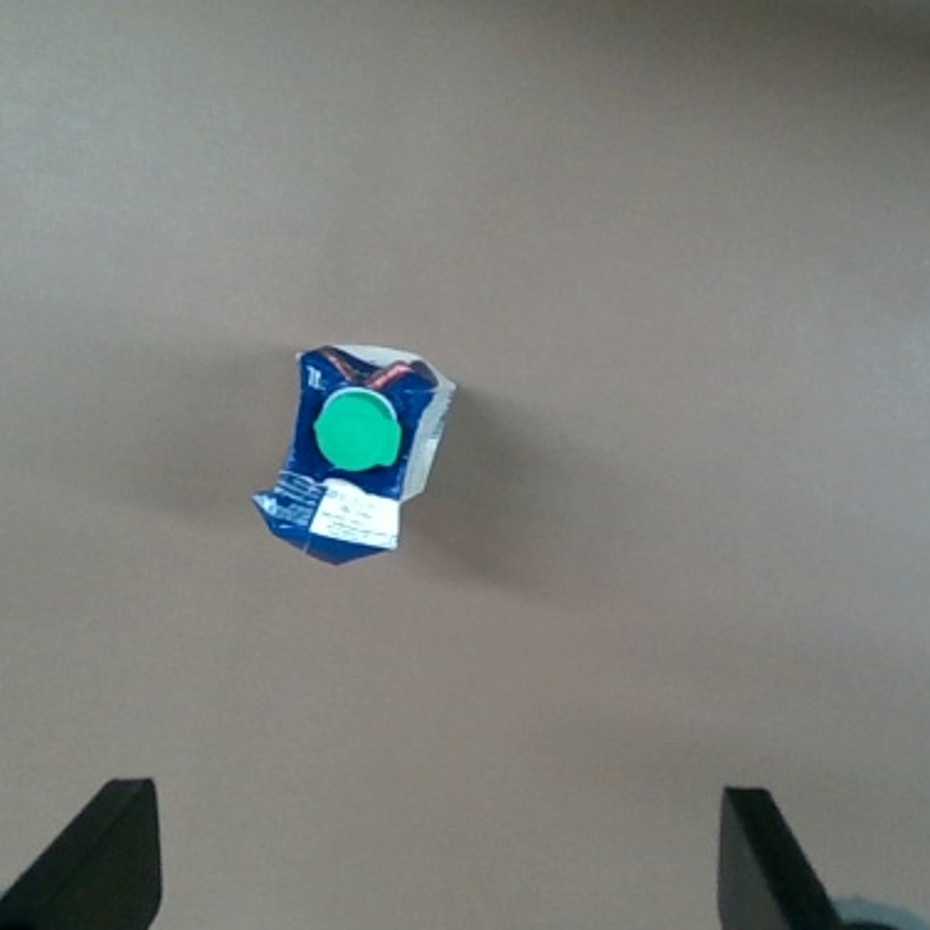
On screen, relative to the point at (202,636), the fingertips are lower.
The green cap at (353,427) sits 10 inches from the gripper's fingertips.
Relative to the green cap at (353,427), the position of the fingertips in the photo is lower.
